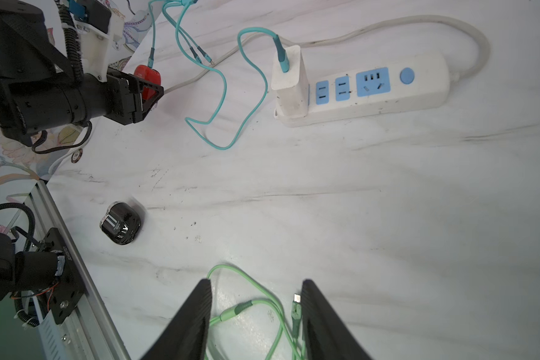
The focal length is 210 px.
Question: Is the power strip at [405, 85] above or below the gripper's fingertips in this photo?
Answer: Above

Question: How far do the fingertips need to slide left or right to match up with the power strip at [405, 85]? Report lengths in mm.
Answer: Right by 164 millimeters

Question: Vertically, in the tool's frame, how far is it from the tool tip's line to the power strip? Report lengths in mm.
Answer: Up by 70 millimeters

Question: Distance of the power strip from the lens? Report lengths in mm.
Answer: About 229 millimeters

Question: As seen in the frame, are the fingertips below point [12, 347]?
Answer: No

